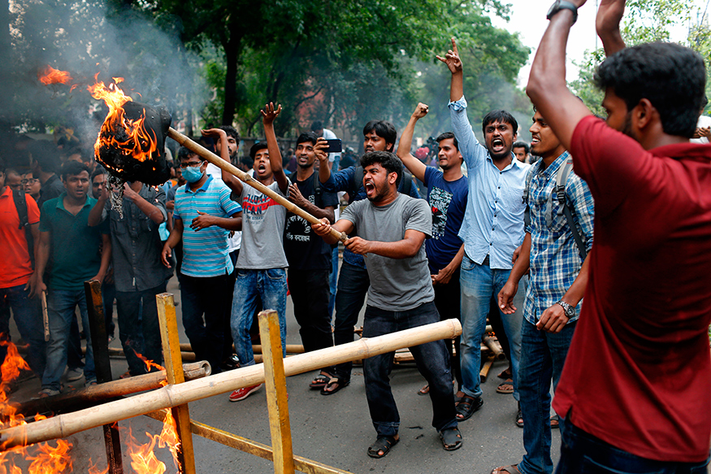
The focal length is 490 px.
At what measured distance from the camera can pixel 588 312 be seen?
1568 millimetres

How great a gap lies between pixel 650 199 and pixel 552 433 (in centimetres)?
309

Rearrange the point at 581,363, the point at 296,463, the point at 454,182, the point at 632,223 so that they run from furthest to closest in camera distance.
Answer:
the point at 454,182 > the point at 296,463 > the point at 581,363 > the point at 632,223

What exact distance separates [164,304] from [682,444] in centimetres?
216

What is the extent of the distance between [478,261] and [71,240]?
388 cm

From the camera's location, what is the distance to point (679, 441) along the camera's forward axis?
4.64ft

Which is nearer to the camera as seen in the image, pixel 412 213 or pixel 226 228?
pixel 412 213

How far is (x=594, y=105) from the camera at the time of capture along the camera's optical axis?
1834 centimetres

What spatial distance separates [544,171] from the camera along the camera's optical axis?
291 centimetres

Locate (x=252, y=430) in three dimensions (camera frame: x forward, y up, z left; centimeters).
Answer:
(402, -160, 85)

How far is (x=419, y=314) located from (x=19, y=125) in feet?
30.2

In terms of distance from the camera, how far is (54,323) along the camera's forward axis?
4660 millimetres

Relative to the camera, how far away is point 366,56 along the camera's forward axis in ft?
50.9

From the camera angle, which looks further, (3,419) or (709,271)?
(3,419)

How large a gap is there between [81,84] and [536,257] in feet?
21.3

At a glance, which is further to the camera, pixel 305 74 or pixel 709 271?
pixel 305 74

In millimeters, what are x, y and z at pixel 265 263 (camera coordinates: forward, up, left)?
(4539, -243, 842)

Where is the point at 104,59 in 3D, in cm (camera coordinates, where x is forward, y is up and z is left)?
(989, 360, 511)

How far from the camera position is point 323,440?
3844 millimetres

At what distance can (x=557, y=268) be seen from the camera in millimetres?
2822

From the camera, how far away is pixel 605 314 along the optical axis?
58.4 inches

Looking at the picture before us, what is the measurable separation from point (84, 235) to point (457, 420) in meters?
3.94

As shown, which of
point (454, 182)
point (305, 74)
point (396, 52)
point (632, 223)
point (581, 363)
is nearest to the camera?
point (632, 223)
